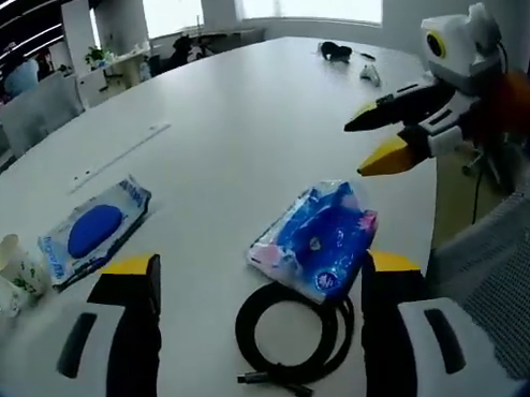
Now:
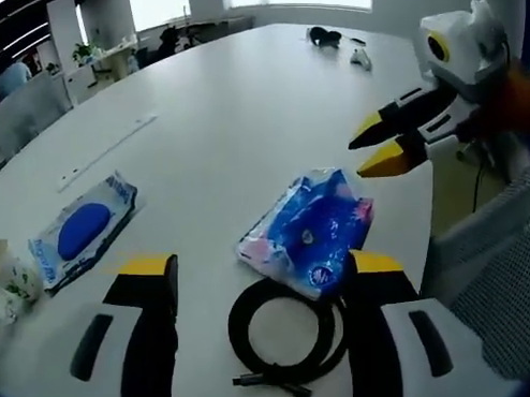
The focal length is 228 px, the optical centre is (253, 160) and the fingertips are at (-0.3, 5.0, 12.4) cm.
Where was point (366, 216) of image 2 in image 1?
[370, 226]
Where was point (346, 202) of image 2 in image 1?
[351, 212]
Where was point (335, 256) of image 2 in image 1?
[339, 263]
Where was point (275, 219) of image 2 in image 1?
[284, 227]
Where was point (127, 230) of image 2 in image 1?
[138, 232]
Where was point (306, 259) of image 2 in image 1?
[313, 264]
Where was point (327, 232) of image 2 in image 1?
[333, 240]
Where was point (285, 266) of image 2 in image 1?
[293, 270]
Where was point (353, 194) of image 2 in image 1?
[359, 206]
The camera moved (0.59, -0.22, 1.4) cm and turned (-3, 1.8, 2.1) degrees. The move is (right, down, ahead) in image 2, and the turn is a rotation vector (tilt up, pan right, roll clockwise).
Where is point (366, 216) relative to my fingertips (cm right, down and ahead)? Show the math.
In image 1: (370, 226)
Lens distortion: too large to triangulate
Depth by eye ≈ 22.0 cm
Right of the camera ≈ 12.3 cm
Down from the camera ≈ 6.0 cm
From the fingertips = (right, down, depth) − fingertips = (12.3, 6.0, 22.0) − (-0.3, 5.0, 12.4) = (12.6, 1.0, 9.6) cm
Between the fingers? no
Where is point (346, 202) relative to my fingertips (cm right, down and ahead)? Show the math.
In image 1: (351, 212)
Lens distortion: small
Without the rotation = (351, 212) rotated by (3, -1.8, -2.1) degrees = (343, 196)
Disparity in y = 196 − 202 = -6 px, too small to triangulate
Depth by eye ≈ 23.8 cm
Right of the camera ≈ 10.4 cm
Down from the camera ≈ 4.7 cm
From the fingertips = (right, down, depth) − fingertips = (10.4, 4.7, 23.8) − (-0.3, 5.0, 12.4) = (10.7, -0.3, 11.4) cm
Between the fingers? no
